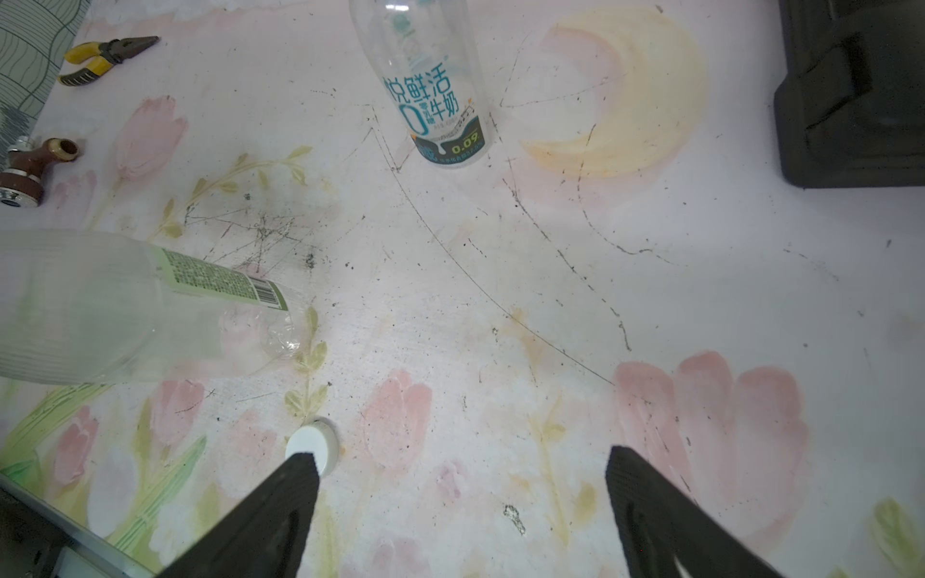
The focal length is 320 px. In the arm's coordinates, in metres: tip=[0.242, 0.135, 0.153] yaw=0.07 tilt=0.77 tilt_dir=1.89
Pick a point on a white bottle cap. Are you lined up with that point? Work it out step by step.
White bottle cap: at (313, 438)
Spot straight below the gripper: (506, 417)
Offset right in the picture ~ -0.148 m
Offset up in the picture ~ -0.018 m
Picture right, in the arm's axes = (cos(yaw), sin(yaw)) = (cos(0.07), sin(0.07)) = (0.998, 0.070)
Picture up, in the arm's axes = (-sin(yaw), cos(yaw)) = (-0.070, 0.998)
Move = offset right * picture right + offset up * picture up = -0.148 * (0.998, 0.070) + (-0.018) * (-0.070, 0.998) = (-0.146, -0.028) m
New position = tip + move = (0.242, 0.135) + (-0.146, -0.028) = (0.096, 0.107) m
Length of the move = sqrt((-0.146)**2 + (-0.028)**2) = 0.149 m
Lined up (within 0.02 m)? 0.149 >= 0.02, so no
